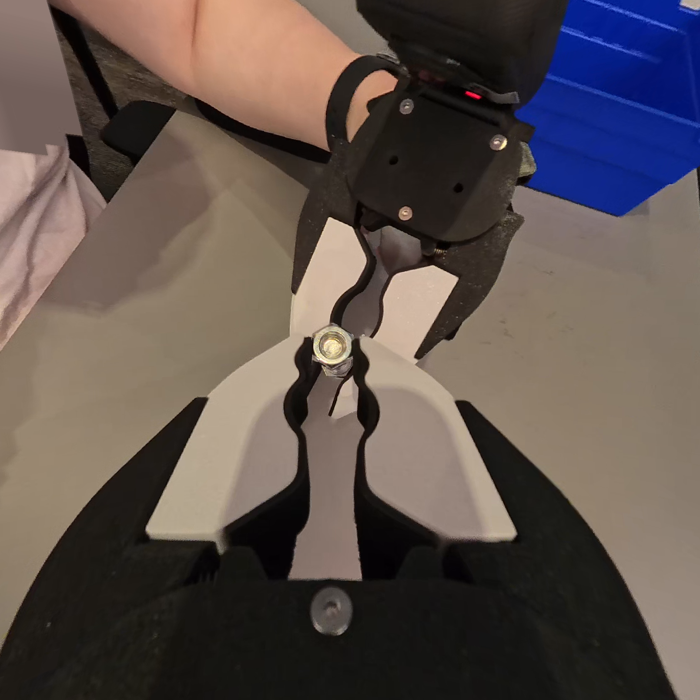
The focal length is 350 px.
the nut located at 332,345 distance from the blue plastic bin located at 639,108 ... 34.3 cm
the nut located at 332,345 distance from lens ... 14.3 cm
point 410,78–point 239,28 distance ... 20.0 cm
estimated depth of the blue plastic bin located at 639,108 ... 30.2 cm
point 410,78 depth estimate ... 15.4 cm
est. distance point 225,49 to point 313,327 ... 25.2 cm
